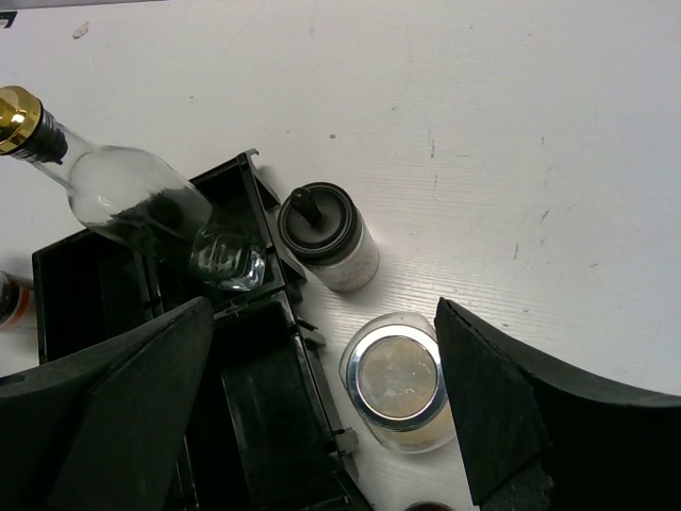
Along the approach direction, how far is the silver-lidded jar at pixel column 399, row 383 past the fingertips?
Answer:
In the pointing direction, the distance still to close between the jaws and the silver-lidded jar at pixel column 399, row 383 is 0.028 m.
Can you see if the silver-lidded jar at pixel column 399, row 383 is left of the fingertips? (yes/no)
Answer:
No.
